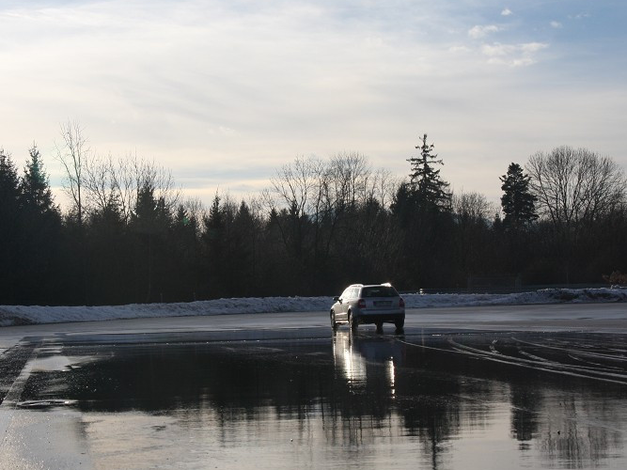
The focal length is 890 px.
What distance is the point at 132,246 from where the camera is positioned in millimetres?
75987

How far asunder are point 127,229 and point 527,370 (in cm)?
6497

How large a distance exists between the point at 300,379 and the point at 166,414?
445 centimetres

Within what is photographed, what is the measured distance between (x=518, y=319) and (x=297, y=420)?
29411 millimetres

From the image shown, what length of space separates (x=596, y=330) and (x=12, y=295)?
4606 centimetres

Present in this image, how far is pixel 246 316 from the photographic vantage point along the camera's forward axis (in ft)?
174

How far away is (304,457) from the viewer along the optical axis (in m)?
8.73

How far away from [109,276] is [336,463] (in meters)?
67.8

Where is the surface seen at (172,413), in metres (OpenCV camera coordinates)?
(-1.91, 2.41, 12.01)

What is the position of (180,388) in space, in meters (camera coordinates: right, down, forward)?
(-2.24, 2.58, 14.91)

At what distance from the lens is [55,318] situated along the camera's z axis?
51.0m

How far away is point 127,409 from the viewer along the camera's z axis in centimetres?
1247

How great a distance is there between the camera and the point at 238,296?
7894 centimetres

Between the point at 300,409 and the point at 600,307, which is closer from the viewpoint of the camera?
the point at 300,409

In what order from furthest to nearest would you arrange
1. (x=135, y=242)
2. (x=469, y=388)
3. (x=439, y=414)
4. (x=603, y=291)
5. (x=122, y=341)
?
(x=135, y=242) → (x=603, y=291) → (x=122, y=341) → (x=469, y=388) → (x=439, y=414)

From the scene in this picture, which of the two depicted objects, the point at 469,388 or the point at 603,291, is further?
the point at 603,291

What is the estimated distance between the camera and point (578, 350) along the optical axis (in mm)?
21566

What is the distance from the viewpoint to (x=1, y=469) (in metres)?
8.37

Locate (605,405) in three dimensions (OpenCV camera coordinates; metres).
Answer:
(3.86, 2.26, 11.99)

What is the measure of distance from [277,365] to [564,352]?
273 inches

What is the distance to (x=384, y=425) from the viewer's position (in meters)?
10.6

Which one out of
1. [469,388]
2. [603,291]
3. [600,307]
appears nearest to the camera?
[469,388]
